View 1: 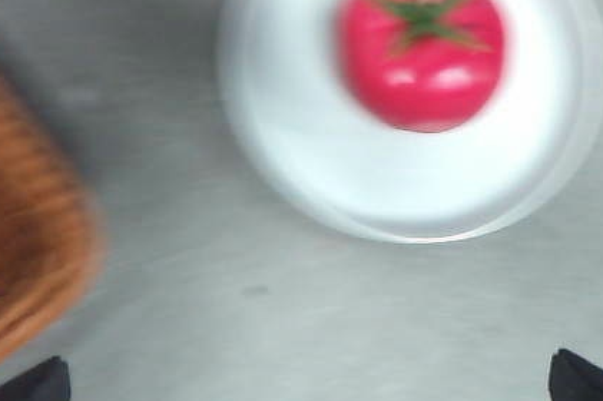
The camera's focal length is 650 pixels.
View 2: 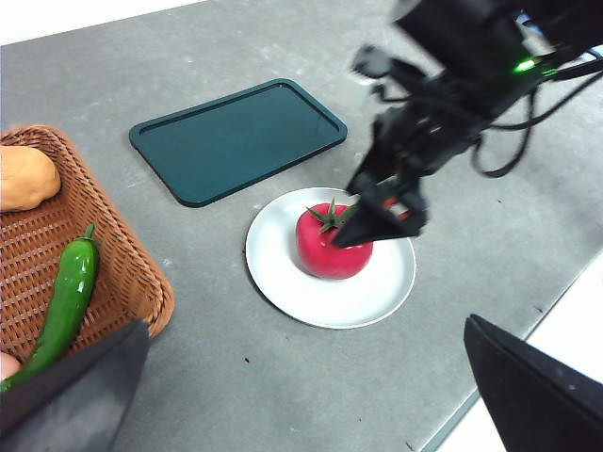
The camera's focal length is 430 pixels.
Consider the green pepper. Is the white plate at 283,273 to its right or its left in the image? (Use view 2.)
right
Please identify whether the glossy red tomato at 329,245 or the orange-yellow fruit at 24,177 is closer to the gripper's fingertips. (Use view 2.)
glossy red tomato
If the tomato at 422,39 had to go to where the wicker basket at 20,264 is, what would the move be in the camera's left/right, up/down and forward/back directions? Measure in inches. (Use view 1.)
left: 8, down: 4, forward: 1
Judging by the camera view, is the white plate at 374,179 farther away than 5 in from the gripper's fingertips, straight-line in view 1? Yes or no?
yes
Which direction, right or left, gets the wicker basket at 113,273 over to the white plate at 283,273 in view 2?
right
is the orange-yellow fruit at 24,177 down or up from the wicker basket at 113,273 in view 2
up
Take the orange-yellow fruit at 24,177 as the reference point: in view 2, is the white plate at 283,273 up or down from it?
down
